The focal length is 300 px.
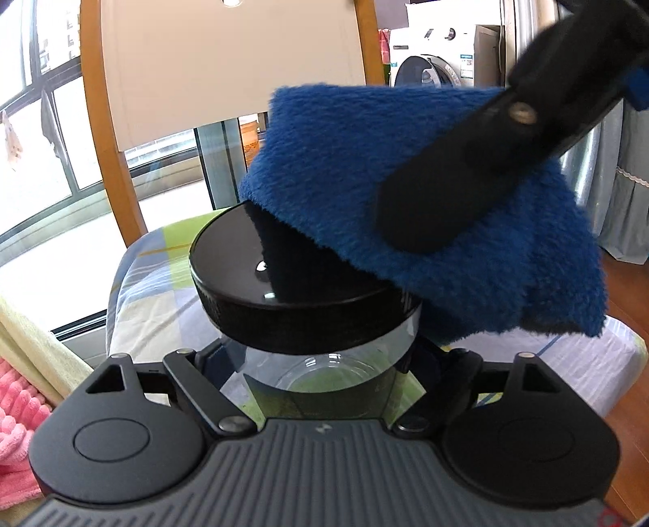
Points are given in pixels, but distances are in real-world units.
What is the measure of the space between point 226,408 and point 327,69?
42.1 centimetres

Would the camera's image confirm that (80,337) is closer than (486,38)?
Yes

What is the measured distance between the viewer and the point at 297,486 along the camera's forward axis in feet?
0.14

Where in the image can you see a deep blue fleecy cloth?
(358, 162)

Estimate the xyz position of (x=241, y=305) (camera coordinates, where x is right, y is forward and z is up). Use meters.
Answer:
(-0.020, 0.071, -0.010)

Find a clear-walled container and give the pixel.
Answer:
(325, 373)

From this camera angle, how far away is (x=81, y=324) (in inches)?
27.46

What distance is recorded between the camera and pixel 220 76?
31.5cm

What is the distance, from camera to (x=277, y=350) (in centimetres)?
7.7

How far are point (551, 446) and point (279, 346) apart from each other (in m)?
0.07

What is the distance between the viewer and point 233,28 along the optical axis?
0.942 feet

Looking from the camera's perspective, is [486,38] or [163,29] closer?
[163,29]

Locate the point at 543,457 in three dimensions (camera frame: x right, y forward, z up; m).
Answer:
(0.044, 0.039, -0.038)

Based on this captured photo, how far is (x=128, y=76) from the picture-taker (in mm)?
263

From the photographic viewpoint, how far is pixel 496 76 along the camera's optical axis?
1.01 meters

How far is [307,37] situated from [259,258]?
38.9 cm

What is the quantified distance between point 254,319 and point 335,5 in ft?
1.48

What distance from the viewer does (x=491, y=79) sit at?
3.337 ft

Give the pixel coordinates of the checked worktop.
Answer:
(146, 300)

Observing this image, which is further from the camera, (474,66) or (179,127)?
(474,66)
